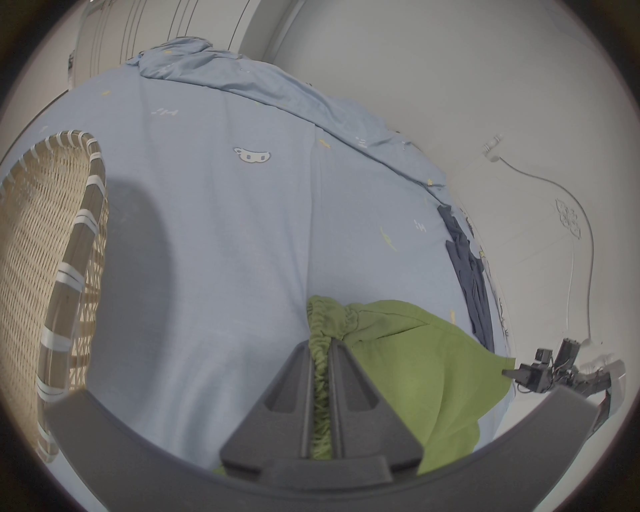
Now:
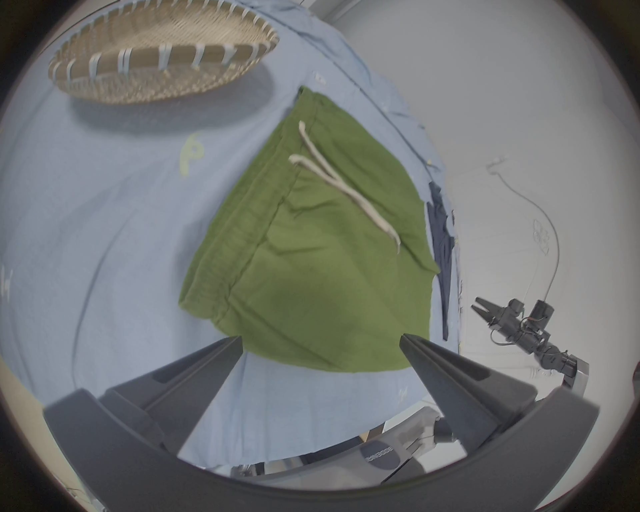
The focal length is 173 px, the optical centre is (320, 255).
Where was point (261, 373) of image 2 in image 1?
out of view
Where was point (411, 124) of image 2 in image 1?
[397, 147]
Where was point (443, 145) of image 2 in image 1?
[430, 144]
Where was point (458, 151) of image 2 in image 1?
[448, 146]
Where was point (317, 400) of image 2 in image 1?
out of view
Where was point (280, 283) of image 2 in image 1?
out of view
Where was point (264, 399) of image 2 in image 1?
out of view
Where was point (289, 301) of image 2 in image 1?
out of view
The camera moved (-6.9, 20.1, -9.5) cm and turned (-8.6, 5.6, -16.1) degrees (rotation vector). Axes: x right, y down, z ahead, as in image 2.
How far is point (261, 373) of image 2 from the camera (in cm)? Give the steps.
Match in image 1: out of view, so can't triangulate
Depth ≈ 13.3 cm
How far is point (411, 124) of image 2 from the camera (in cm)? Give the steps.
Match in image 1: (397, 147)
Lens distortion: too large to triangulate
Depth ≈ 57.9 cm
